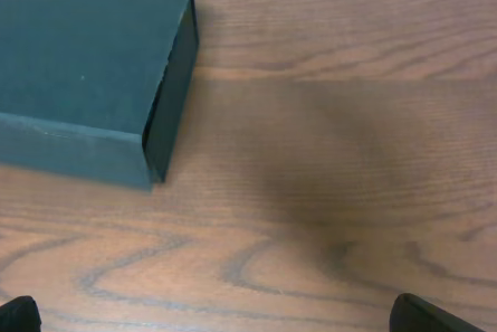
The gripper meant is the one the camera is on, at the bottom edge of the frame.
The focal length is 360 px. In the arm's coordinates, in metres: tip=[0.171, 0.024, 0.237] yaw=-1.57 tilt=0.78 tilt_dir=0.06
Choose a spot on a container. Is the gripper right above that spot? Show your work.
Container: pixel (57, 81)
Spot straight below the gripper: (228, 323)
Error right in the image ≈ -0.140 m
Error up in the image ≈ 0.192 m
Image right, in the arm's axes = (cos(yaw), sin(yaw)) = (cos(-1.57), sin(-1.57)) = (0.001, -1.000)
Image up, in the arm's axes = (-sin(yaw), cos(yaw)) = (1.000, 0.001)
Move = error right × image right + error up × image up = -0.140 × (0.001, -1.000) + 0.192 × (1.000, 0.001) = (0.192, 0.140) m
Goal = tip + move = (0.171, 0.024) + (0.192, 0.140) = (0.363, 0.164) m
Distance to move = √(0.192² + 0.140²) = 0.238 m
Lined up (within 0.02 m)? 0.238 ≥ 0.02, so no
